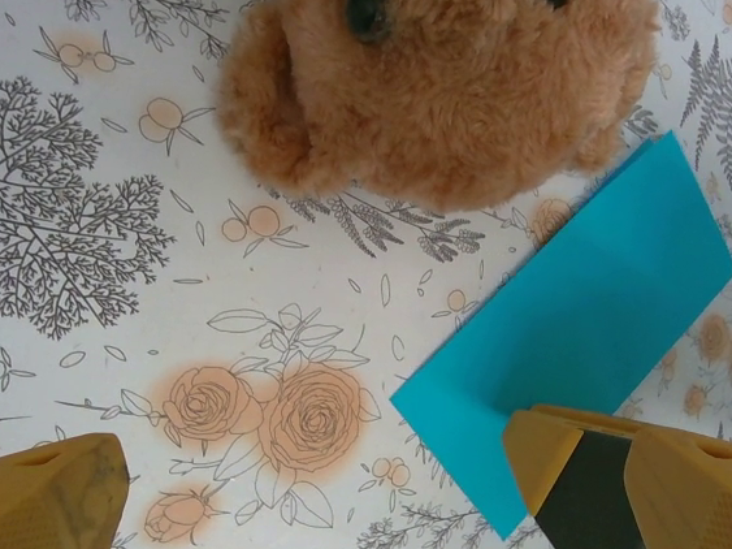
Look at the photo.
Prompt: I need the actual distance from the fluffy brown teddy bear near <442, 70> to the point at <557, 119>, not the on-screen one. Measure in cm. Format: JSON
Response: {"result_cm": 3}

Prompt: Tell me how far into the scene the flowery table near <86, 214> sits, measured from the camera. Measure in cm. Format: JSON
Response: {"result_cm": 16}

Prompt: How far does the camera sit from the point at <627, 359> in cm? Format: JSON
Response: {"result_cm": 27}

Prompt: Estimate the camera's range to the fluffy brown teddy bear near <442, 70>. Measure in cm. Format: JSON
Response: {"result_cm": 13}

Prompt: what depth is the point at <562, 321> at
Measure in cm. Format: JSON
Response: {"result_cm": 25}

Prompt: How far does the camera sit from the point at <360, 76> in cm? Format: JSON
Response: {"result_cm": 13}

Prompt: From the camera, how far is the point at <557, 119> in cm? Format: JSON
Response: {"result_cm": 13}

